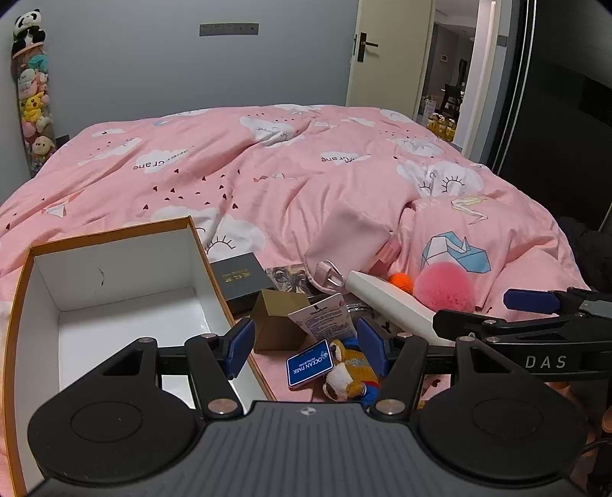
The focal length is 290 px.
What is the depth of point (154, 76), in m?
1.50
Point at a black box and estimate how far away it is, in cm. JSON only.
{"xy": [241, 279], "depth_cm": 35.8}
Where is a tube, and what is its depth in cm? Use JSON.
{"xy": [325, 321], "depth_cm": 30.0}
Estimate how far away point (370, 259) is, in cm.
35.6
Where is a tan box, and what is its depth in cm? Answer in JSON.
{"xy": [275, 317], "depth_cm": 29.4}
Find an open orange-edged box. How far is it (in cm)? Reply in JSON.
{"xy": [115, 291], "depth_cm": 31.5}
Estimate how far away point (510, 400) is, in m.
0.05
